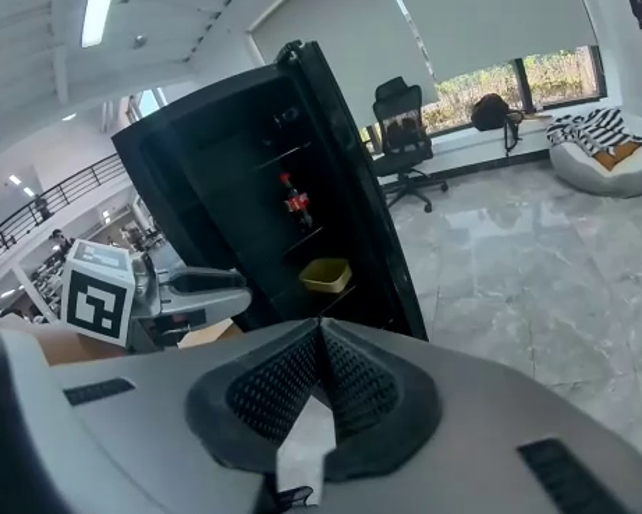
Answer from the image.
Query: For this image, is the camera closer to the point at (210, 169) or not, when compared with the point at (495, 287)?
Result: Yes.
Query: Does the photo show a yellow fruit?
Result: No.
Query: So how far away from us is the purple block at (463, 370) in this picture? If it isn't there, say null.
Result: null
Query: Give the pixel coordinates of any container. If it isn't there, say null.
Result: (325, 275)
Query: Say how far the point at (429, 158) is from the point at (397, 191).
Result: Roughly 18.4 in.
